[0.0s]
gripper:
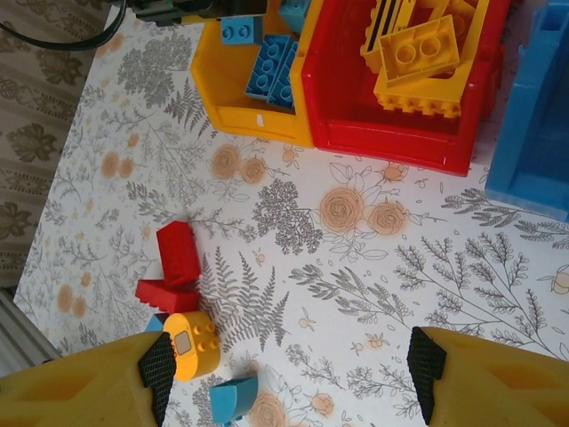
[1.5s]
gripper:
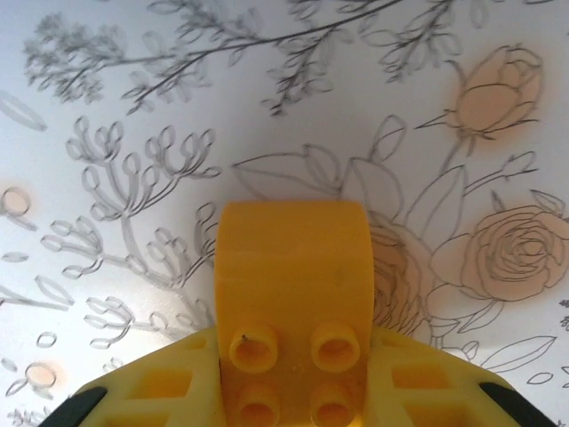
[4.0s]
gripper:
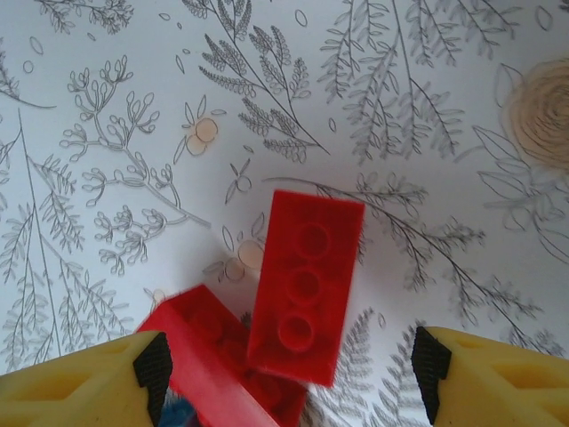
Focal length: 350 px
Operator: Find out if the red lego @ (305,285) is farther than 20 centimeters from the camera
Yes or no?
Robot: No.
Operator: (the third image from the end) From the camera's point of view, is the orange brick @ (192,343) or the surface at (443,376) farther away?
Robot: The orange brick @ (192,343).
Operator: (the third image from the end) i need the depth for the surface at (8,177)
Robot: 57.3 centimeters.
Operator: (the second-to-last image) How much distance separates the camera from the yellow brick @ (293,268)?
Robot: 6.9 centimeters.
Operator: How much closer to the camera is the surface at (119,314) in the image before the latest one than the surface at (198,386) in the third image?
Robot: 2.1 centimeters.
